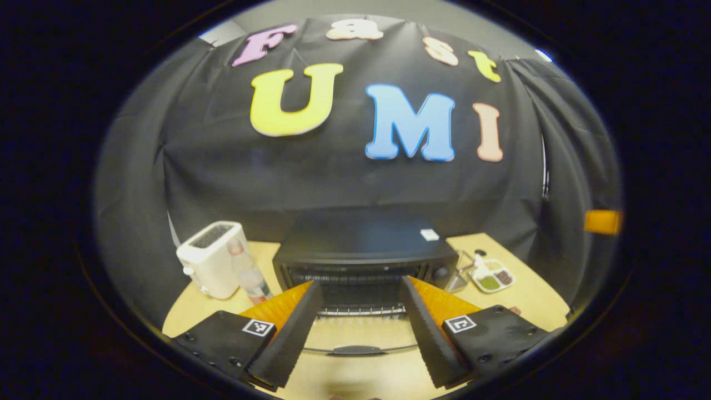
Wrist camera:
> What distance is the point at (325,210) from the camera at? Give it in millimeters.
628 millimeters
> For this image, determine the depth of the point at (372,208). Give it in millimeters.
639 millimeters
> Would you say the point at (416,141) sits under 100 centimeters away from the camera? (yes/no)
yes
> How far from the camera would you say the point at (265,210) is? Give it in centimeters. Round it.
61 centimeters
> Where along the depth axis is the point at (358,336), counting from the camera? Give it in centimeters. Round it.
27 centimeters
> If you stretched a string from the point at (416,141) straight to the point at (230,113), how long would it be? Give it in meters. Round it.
0.71 meters
